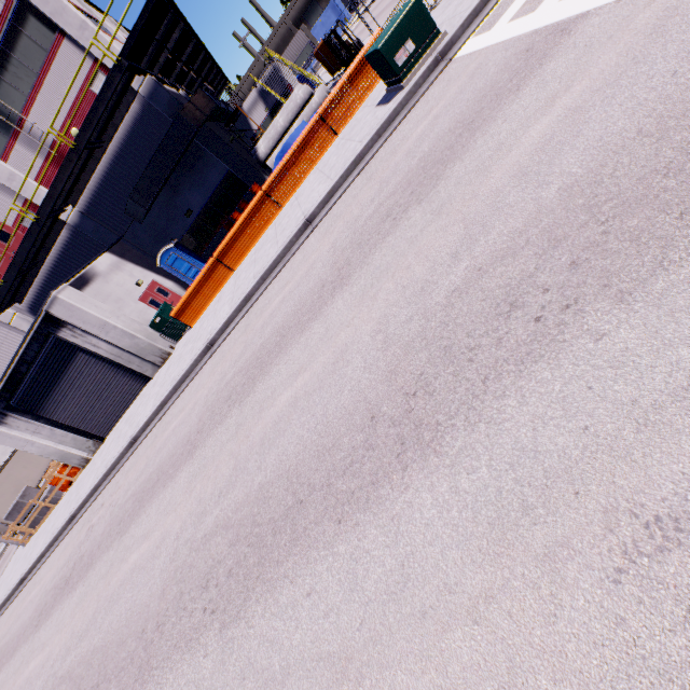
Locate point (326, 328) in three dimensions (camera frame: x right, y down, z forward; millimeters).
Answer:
(-315, -279, 5766)

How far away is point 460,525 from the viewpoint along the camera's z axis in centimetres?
246

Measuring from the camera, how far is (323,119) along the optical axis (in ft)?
40.2

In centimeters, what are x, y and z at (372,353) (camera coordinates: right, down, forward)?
(35, 10, 439)

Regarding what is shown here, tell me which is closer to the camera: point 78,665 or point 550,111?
point 550,111

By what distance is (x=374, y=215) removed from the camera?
6734 millimetres

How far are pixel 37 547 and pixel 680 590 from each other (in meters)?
23.7

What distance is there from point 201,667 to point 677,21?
828 cm

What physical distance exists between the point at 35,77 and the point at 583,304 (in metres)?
24.5

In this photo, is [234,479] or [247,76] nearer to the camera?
[234,479]

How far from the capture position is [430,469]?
114 inches

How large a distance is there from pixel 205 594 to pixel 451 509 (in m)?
3.73

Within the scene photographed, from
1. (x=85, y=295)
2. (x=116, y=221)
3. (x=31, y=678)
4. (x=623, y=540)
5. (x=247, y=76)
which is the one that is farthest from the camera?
(x=247, y=76)

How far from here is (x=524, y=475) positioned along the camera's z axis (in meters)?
2.32

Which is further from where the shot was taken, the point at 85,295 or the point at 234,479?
the point at 85,295

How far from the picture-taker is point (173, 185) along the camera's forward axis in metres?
19.4

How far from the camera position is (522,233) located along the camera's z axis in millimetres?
3492

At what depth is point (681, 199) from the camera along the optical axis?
2.47m

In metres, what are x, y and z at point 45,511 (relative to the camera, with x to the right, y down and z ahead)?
(-17.07, 9.51, 19.69)

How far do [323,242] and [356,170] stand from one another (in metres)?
2.41

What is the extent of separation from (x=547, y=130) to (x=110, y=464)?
1590 cm

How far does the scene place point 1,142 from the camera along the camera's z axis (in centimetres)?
1711

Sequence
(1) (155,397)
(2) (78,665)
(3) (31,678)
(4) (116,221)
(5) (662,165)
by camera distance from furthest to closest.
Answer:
(4) (116,221), (1) (155,397), (3) (31,678), (2) (78,665), (5) (662,165)
